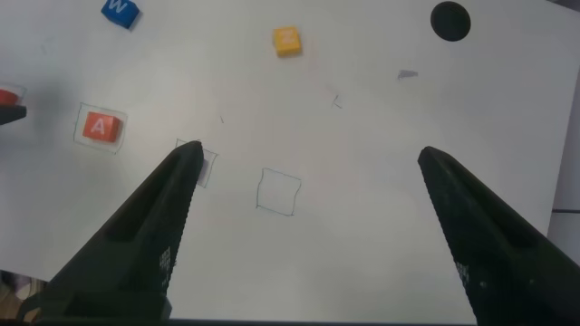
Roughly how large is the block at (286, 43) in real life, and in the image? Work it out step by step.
Actual size ≈ 3.5 cm
Endpoints: (284, 27), (289, 55)
Apparent size = √((289 - 284)² + (55 - 27)²) = 28 px
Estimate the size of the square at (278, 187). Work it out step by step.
Actual size ≈ 4.8 cm
Endpoints: (272, 211), (282, 173)
Apparent size = √((282 - 272)² + (211 - 173)²) = 39 px
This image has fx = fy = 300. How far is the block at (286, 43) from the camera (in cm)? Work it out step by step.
Depth = focal length · actual size / apparent size = 300 · 3.5 / 28 = 37.5 cm
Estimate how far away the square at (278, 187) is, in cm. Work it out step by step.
Depth = focal length · actual size / apparent size = 300 · 4.8 / 39 = 36.9 cm
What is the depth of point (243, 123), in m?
0.367
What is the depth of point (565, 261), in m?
0.074
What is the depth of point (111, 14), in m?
0.350
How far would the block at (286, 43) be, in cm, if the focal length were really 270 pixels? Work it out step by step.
Depth = focal length · actual size / apparent size = 270 · 3.5 / 28 = 33.8 cm
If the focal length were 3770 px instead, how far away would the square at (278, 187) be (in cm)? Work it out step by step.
Depth = focal length · actual size / apparent size = 3770 · 4.8 / 39 = 464.0 cm
